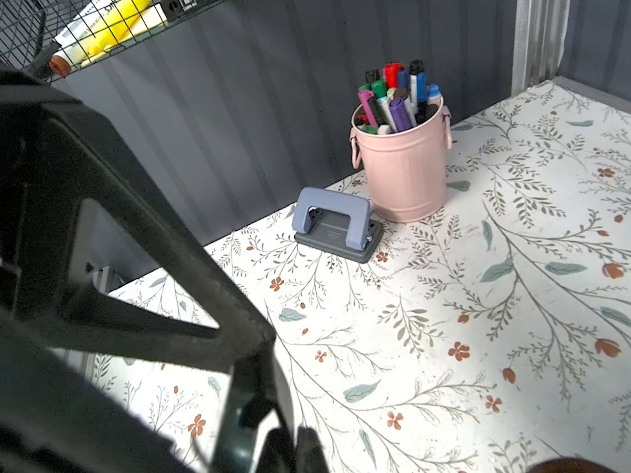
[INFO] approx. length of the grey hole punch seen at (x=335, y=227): 11 cm
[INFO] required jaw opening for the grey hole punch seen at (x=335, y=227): 7 cm
